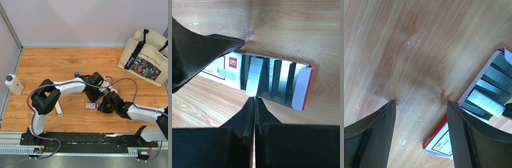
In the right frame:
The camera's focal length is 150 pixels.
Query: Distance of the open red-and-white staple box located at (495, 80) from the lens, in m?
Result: Close to 0.136 metres.
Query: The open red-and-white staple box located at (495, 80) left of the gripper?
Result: No
